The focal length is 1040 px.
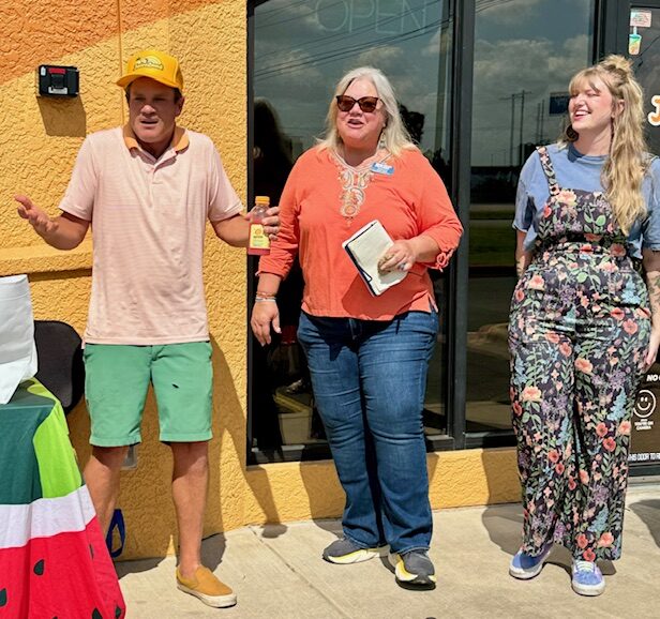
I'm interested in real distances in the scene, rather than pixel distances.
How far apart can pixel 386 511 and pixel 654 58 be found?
8.66 ft

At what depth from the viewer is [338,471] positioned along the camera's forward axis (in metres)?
4.08

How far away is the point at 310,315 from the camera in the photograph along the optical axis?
12.9ft

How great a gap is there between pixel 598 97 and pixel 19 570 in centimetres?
253

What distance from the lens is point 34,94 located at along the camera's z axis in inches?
150

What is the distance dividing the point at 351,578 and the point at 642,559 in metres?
1.21

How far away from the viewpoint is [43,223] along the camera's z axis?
331 centimetres

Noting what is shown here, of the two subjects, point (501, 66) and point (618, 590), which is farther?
point (501, 66)

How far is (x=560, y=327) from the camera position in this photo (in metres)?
3.89

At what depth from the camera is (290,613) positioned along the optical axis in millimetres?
3598

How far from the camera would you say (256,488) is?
14.6 ft

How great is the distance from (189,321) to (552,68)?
2.32m

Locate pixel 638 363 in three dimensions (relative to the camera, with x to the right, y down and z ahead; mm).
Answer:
(1153, 202, 3904)

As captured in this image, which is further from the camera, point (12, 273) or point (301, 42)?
point (301, 42)

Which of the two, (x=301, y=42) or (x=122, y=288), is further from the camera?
(x=301, y=42)

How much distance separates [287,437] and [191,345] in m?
1.21

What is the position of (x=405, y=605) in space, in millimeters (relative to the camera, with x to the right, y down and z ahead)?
(268, 1050, 3699)

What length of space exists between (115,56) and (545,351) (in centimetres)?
195

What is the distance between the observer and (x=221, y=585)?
370 cm

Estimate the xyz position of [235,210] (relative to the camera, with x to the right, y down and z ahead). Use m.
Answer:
(-0.34, -0.36, 3.77)

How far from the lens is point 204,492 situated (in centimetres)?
374
